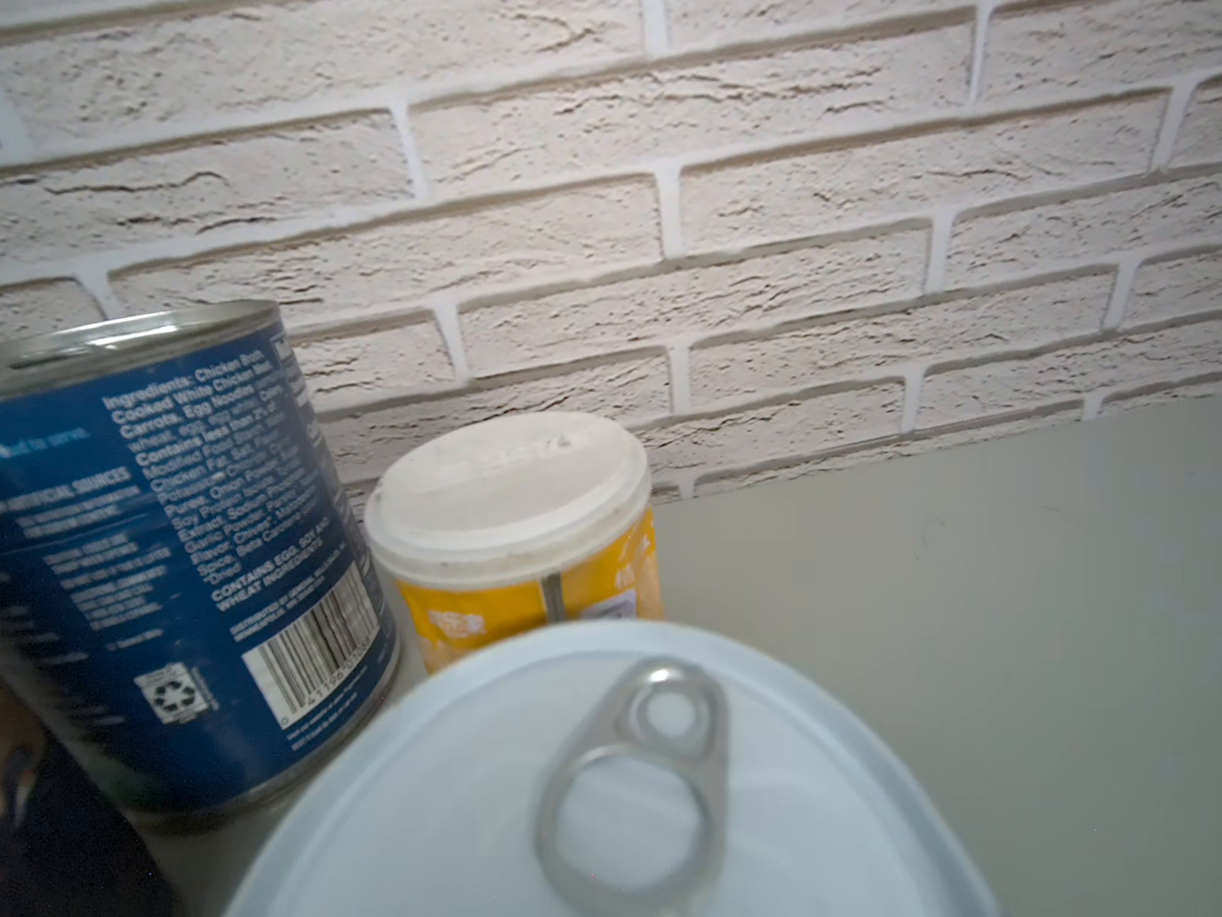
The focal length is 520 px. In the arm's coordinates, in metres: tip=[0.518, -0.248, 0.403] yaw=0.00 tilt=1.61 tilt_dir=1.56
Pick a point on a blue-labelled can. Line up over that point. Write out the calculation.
Blue-labelled can: pixel (149, 557)
Going straight down, the gripper lands at: (627, 895)
Error right in the picture ≈ -0.091 m
Error up in the picture ≈ 0.029 m
Picture right, in the arm's axes = (cos(yaw), sin(yaw)) = (cos(0.00), sin(0.00)) = (1.000, 0.000)
Picture up, in the arm's axes = (-sin(yaw), cos(yaw)) = (0.000, 1.000)
Move = error right × picture right + error up × picture up = -0.091 × (1.000, 0.000) + 0.029 × (0.000, 1.000) = (-0.091, 0.029) m
New position = tip + move = (0.518, -0.248) + (-0.091, 0.029) = (0.427, -0.219) m
Length of the move = √((-0.091)² + 0.029²) = 0.096 m
Already lined up (within 0.02 m)? 0.096 ≥ 0.02, so no
